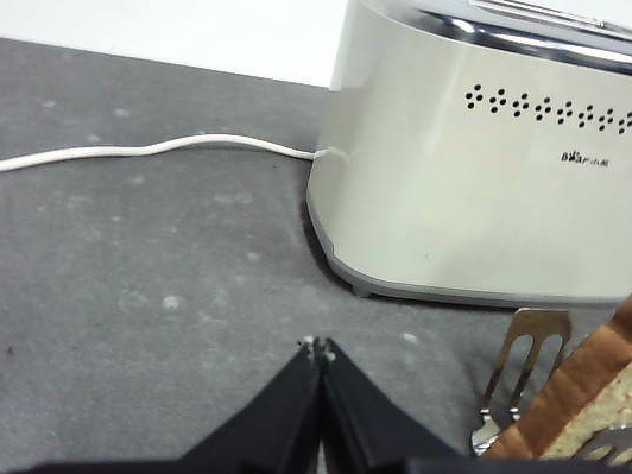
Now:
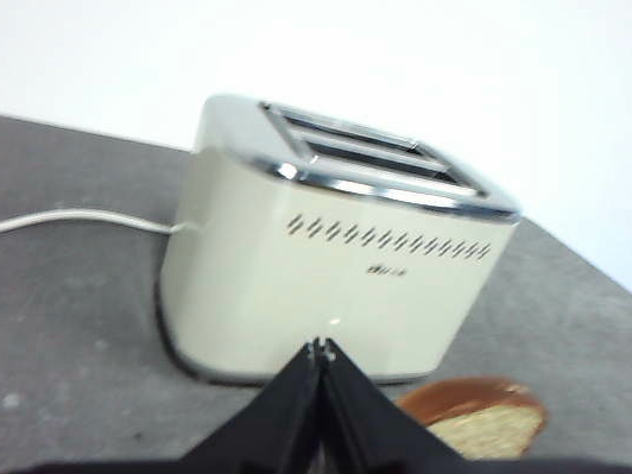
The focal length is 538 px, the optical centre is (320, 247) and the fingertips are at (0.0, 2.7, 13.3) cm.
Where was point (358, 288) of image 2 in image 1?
[547, 182]
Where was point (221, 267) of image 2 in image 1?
[383, 159]
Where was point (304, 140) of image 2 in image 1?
[474, 5]
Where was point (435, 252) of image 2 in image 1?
out of view
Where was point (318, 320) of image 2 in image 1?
[495, 225]
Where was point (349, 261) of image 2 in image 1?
[539, 147]
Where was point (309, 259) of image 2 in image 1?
[489, 143]
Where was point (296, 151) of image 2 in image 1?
[469, 8]
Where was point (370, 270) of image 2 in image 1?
[563, 158]
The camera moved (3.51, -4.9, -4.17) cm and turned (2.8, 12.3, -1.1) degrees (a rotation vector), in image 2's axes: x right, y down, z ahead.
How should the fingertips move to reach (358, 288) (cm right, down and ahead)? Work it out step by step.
Same point in image 1: (547, 182)
Lens distortion: small
With the camera's turn undone = (547, 182) rotated by (-2.8, -12.3, 1.1) degrees = (421, 215)
Shift in y = 215 − 288 = -73 px
Pixels from centre = 215 − 247 = -32 px
Depth = (focal length × move down − pixels from centre × move ahead) / shift = (538 × (-4.9) − (-32) × (-4.17)) / (-73) = (-2636.2 − 133.44) / (-73) = -2769.64 / (-73) = 37.9 cm
Right of the camera = (x − centre x) × depth / focal length = (358 − 320) × 37.9 / 538 = 2.7 cm
Down from the camera = (y − centre y) × depth / focal length = (288 − 247) × 37.9 / 538 = 2.9 cm
From the fingertips = (right, down, depth) − fingertips = (2.7, 2.9, 37.9) − (0.0, 2.7, 13.3) = (2.7, 0.2, 24.6) cm
Would closing now pinch that exact spot? no
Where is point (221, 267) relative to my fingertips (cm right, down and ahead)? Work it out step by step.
Same point in image 1: (383, 159)
Lens distortion: small
With the camera's turn undone = (383, 159) rotated by (-2.8, -12.3, 1.1) degrees = (268, 186)
Shift in y = 186 − 267 = -81 px
Pixels from centre = 186 − 247 = -61 px
Depth = (focal length × move down − pixels from centre × move ahead) / shift = (538 × (-4.9) − (-61) × (-4.17)) / (-81) = (-2636.2 − 254.37) / (-81) = -2890.57 / (-81) = 35.7 cm
Right of the camera = (x − centre x) × depth / focal length = (221 − 320) × 35.7 / 538 = -6.6 cm
Down from the camera = (y − centre y) × depth / focal length = (267 − 247) × 35.7 / 538 = 1.3 cm
From the fingertips = (right, down, depth) − fingertips = (-6.6, 1.3, 35.7) − (0.0, 2.7, 13.3) = (-6.6, -1.4, 22.4) cm
Would closing now pinch that exact spot? no
